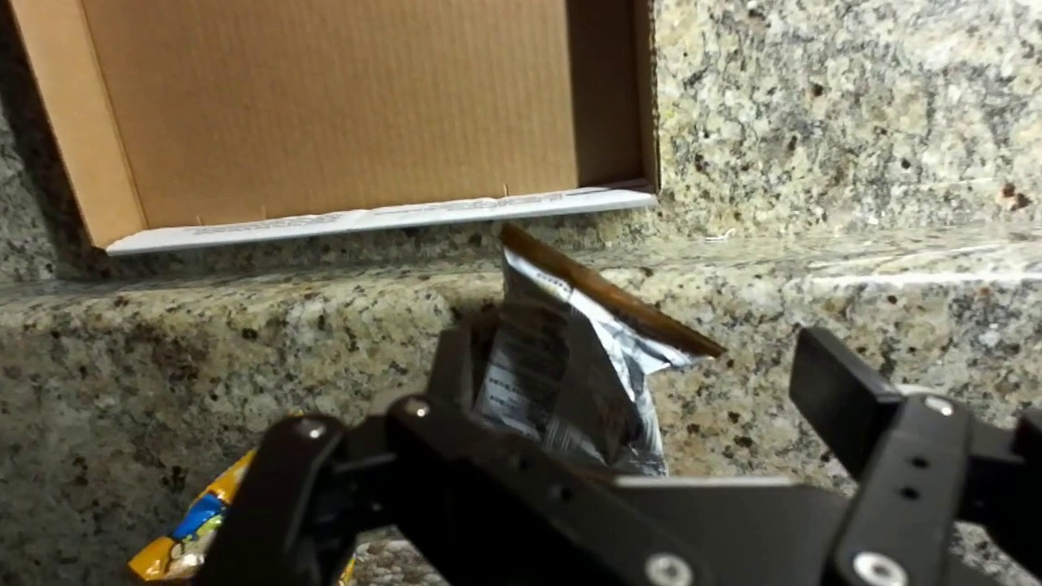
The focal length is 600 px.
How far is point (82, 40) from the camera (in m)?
0.35
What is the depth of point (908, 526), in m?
0.08
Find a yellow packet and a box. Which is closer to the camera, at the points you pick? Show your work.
Yellow packet: pixel (168, 562), depth ≈ 25.4 cm
Box: pixel (265, 119), depth ≈ 35.4 cm
Comparison: 25.4 < 35.4
Closer to the camera: yellow packet
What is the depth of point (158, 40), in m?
0.35
